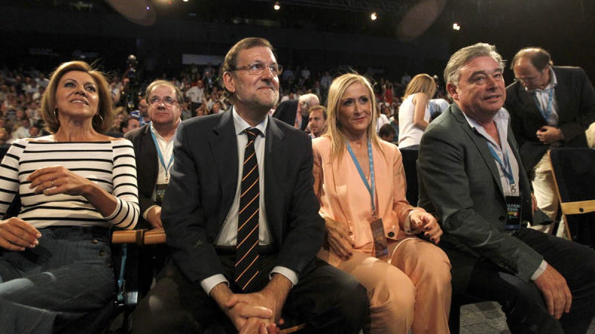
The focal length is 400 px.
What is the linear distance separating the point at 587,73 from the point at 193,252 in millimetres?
9583

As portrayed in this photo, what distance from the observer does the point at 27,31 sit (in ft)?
41.3

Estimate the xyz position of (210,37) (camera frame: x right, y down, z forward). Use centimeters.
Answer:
(-311, -467, 1446)

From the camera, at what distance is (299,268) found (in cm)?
140

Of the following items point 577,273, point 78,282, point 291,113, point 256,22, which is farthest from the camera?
point 256,22

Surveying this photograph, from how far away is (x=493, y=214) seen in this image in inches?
65.4

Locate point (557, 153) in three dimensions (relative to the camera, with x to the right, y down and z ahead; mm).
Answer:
(1264, -67, 1955)

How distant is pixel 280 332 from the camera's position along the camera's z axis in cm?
128

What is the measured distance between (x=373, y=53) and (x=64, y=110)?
1534 centimetres

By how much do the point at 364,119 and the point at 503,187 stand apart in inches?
26.2

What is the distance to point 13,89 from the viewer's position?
9.62 m

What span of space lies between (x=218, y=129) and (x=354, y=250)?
0.75m

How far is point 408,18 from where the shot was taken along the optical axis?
14.6 m

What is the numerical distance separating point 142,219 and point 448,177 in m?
1.51

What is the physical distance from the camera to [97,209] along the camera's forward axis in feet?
4.94

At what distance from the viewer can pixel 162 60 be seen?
14.0 meters

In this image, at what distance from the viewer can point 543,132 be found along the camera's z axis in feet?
9.14

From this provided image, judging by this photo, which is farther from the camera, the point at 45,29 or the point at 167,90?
the point at 45,29

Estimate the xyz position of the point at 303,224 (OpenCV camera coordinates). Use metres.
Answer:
(0.02, 0.22, 1.51)

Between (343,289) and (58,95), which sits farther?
(58,95)

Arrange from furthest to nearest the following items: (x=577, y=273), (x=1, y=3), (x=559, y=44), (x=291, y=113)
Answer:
1. (x=1, y=3)
2. (x=559, y=44)
3. (x=291, y=113)
4. (x=577, y=273)

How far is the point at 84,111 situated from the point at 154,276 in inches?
43.0
